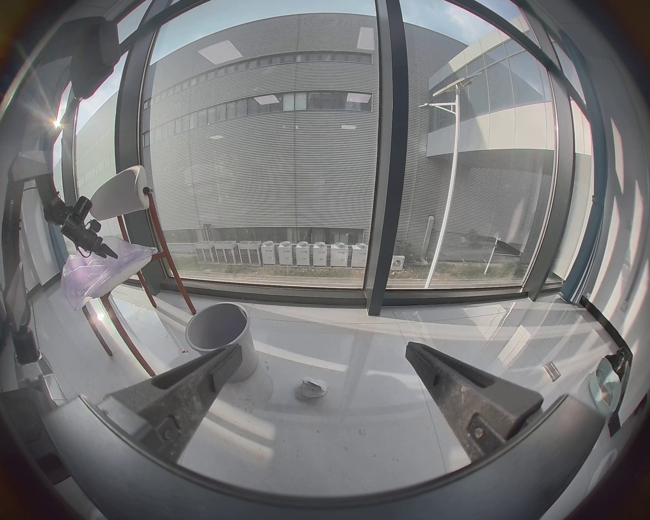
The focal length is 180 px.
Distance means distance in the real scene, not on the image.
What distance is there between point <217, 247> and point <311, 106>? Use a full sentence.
The distance separating point <217, 247> and point <311, 106> is roughly 88.6 centimeters.

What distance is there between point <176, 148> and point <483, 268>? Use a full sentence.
The distance separating point <176, 148> and point <483, 268> is roughly 200.4 centimeters.

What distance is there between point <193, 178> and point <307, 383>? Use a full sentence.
The distance separating point <193, 178> and point <307, 383> is roughly 111.7 centimeters.

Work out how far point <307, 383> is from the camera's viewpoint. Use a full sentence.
Point <307, 383> appears at a camera distance of 55.7 centimeters.

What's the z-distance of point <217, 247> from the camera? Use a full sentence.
Point <217, 247> appears at a camera distance of 93.3 centimeters.

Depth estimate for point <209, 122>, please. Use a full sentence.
From the lens, point <209, 122> is about 64.0 centimeters away.

